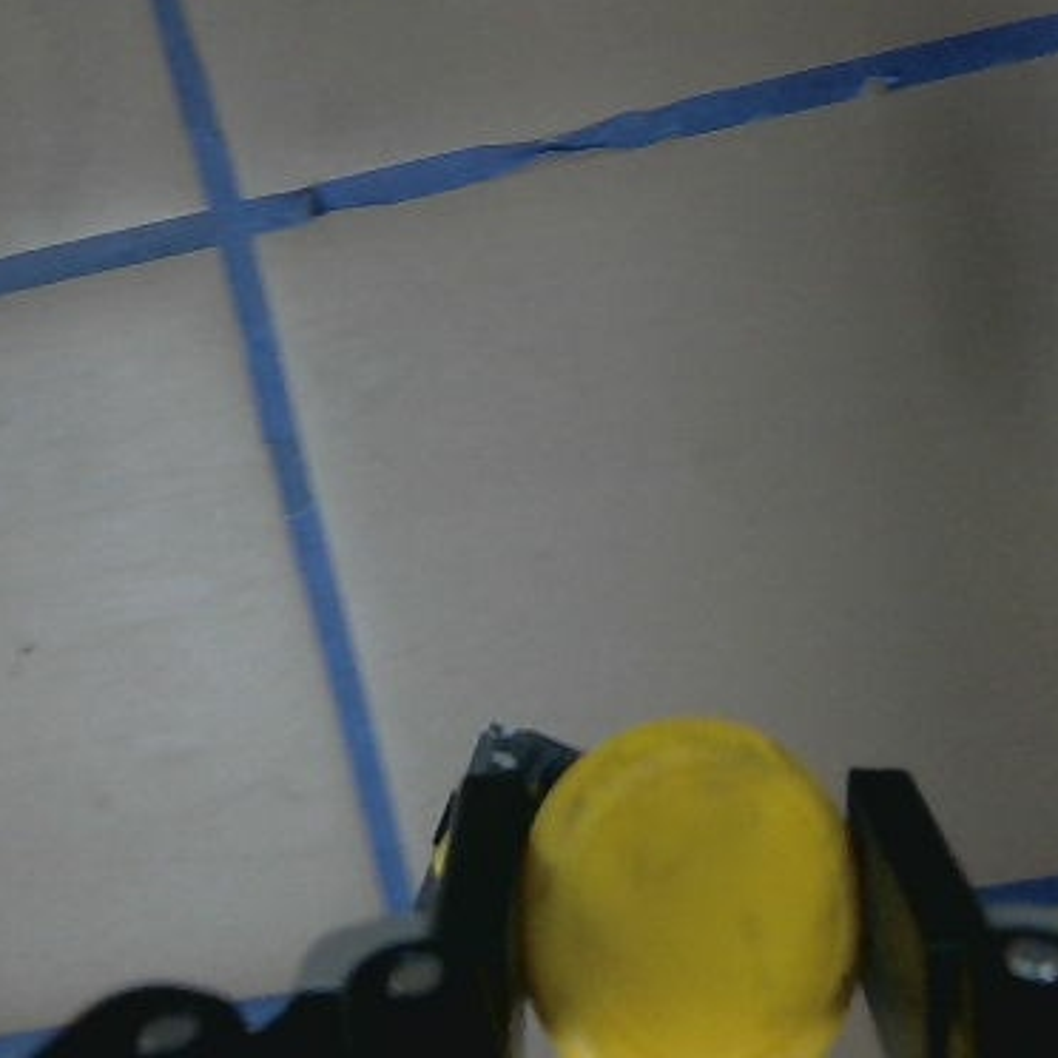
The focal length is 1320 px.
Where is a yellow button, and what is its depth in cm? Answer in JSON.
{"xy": [689, 885], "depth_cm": 13.7}
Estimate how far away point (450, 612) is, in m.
0.385
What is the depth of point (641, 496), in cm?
37.3
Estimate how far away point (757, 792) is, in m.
0.141
